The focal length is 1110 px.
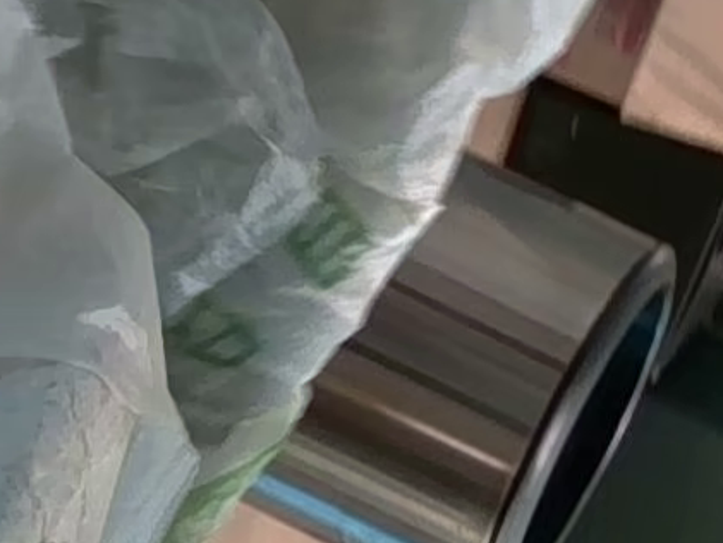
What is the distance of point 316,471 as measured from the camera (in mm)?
538

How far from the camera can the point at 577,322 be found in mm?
473

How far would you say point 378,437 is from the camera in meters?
0.517

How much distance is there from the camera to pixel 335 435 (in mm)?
528

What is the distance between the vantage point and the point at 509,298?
48.2 cm

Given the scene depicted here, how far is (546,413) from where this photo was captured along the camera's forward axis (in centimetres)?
47.2

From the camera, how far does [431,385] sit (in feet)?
1.635

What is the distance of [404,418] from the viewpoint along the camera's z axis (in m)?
0.509

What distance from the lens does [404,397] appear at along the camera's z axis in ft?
1.664

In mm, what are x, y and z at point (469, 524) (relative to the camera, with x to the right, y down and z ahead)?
(50, 116, 499)
